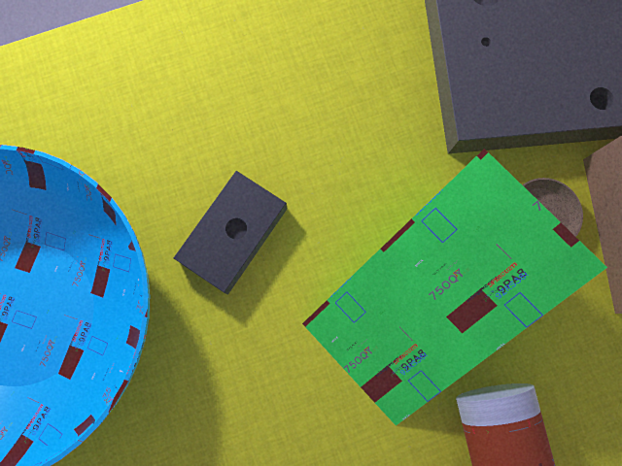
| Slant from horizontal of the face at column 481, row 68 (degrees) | 0° |
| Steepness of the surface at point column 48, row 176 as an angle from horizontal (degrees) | 54° |
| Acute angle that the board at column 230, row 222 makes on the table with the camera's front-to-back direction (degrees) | 31° |
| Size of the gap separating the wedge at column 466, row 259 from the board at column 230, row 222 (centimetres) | 5.5 centimetres |
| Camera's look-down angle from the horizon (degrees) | 79° |
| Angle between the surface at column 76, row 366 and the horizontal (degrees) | 29° |
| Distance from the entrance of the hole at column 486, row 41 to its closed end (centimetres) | 0.5 centimetres |
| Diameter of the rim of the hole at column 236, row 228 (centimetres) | 1.5 centimetres |
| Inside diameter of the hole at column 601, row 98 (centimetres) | 1.7 centimetres |
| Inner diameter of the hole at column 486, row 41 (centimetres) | 0.7 centimetres |
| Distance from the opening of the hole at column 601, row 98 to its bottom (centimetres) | 1.7 centimetres |
